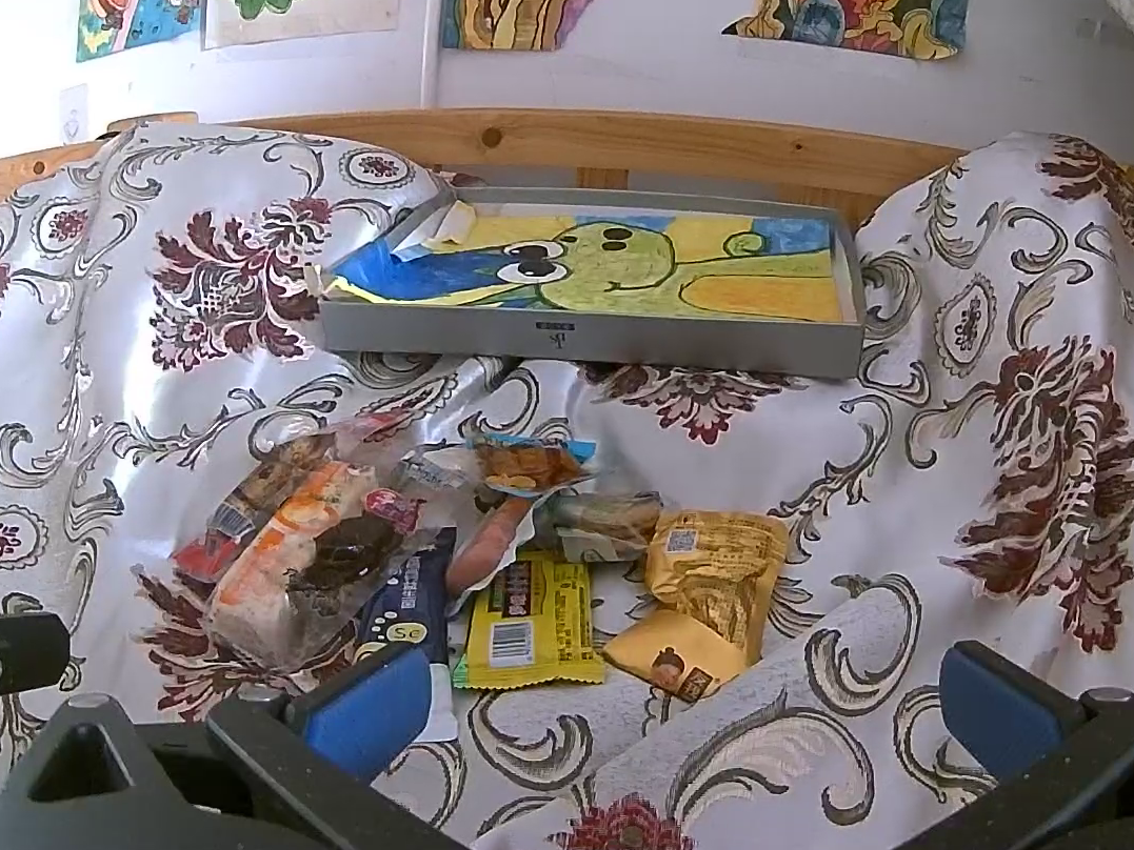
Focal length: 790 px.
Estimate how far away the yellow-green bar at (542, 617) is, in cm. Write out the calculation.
True span ≈ 5.1 cm
Edge pixels: (469, 623), (590, 614)
Span in pixels = √((590 - 469)² + (623 - 614)²) = 121 px
Depth = focal length · true span / span in pixels = 790 · 5.1 / 121 = 33.3 cm
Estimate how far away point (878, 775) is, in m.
0.25
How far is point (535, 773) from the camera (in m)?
0.25
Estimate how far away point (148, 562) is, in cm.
32.3
